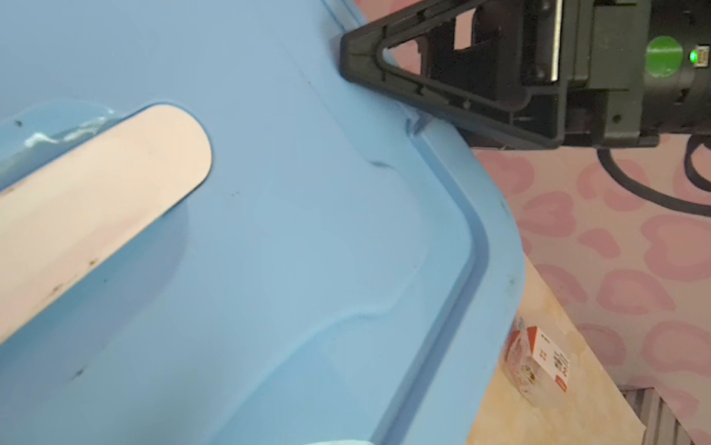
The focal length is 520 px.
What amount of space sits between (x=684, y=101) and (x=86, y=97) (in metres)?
0.23

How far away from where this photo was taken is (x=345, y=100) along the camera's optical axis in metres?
0.19

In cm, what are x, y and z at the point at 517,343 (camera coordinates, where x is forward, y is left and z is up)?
(52.5, -13.8, -10.3)

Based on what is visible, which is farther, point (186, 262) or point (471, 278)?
point (471, 278)

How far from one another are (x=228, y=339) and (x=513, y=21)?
151 mm

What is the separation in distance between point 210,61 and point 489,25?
0.384ft

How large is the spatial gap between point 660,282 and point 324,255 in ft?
1.87

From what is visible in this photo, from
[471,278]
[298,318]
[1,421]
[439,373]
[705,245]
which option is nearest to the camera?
[1,421]

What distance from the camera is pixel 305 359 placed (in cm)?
14.4

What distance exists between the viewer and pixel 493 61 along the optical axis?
8.55 inches

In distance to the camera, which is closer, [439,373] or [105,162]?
[105,162]

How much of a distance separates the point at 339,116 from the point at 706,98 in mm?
155

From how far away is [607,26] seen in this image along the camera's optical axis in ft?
0.66

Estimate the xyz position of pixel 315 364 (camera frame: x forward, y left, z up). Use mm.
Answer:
(146, 12, -37)

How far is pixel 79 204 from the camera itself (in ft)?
0.35

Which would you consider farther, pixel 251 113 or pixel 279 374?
pixel 251 113

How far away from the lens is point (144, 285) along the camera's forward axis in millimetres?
116

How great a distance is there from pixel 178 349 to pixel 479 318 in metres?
0.11

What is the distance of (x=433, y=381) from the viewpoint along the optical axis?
171mm

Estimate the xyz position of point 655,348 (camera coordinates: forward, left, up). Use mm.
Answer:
(674, -315, -128)

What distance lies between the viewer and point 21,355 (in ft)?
0.30

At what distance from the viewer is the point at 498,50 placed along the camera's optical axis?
0.21 meters

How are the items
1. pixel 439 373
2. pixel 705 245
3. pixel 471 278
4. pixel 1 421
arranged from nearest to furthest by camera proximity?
1. pixel 1 421
2. pixel 439 373
3. pixel 471 278
4. pixel 705 245
